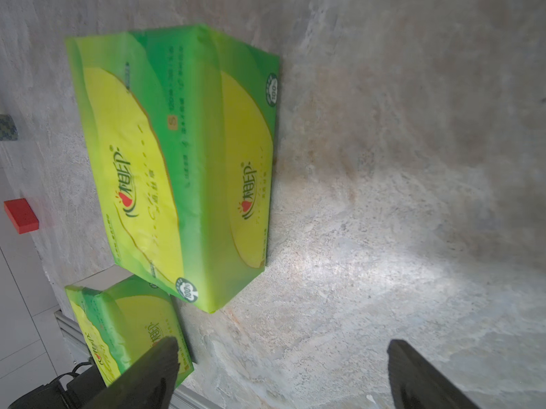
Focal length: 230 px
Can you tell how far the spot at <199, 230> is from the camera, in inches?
4.9 inches
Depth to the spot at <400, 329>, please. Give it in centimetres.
13.8 centimetres
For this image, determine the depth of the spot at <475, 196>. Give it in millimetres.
105 millimetres
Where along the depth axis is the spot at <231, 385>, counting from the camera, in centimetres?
25.4 centimetres
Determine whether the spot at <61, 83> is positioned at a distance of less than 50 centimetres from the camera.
yes
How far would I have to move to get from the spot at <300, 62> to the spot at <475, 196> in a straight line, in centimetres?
11.1 centimetres
